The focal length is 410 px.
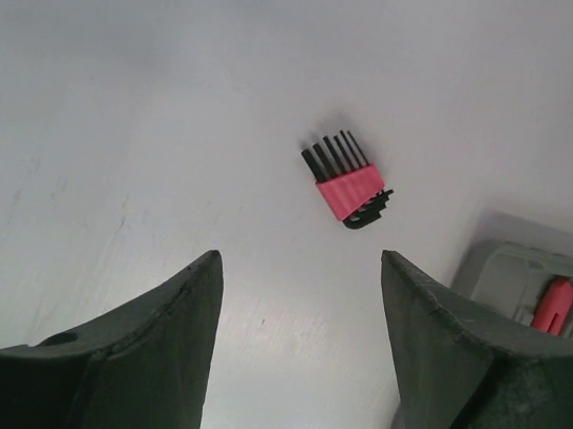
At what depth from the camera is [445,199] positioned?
271mm

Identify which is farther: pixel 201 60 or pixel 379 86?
pixel 379 86

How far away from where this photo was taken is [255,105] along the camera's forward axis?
221 millimetres

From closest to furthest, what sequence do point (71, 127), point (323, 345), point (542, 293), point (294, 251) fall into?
point (71, 127)
point (294, 251)
point (323, 345)
point (542, 293)

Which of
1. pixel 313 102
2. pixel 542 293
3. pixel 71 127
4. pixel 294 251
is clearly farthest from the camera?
pixel 542 293

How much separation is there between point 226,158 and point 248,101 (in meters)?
0.03

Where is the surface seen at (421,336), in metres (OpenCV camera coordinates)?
(0.033, 0.030, 0.100)

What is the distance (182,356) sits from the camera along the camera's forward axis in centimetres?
10.4

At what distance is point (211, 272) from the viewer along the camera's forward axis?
136 millimetres

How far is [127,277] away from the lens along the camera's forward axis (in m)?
0.23

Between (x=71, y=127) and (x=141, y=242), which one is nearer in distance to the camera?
(x=71, y=127)

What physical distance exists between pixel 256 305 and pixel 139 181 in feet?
0.34

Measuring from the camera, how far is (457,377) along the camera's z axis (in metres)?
0.08

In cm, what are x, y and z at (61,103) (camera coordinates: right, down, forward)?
(-10.6, -5.3, 19.8)

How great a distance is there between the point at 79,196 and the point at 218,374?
0.459ft

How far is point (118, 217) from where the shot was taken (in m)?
0.22

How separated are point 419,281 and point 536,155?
0.748ft

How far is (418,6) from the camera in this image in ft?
0.74

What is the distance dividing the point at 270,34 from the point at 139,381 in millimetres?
183

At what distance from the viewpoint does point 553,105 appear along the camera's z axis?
27.0 centimetres

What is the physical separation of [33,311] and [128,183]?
0.285ft

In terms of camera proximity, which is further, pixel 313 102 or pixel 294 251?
pixel 294 251

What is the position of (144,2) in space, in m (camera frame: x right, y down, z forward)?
(-0.067, -0.099, 0.193)
